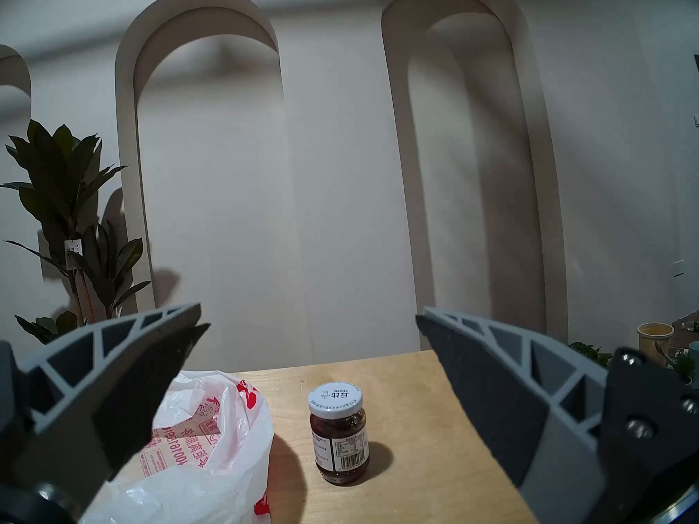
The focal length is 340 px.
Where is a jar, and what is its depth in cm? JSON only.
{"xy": [338, 433], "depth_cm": 30.7}
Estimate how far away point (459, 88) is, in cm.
173.0
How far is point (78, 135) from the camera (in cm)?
150.2
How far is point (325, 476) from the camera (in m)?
0.317
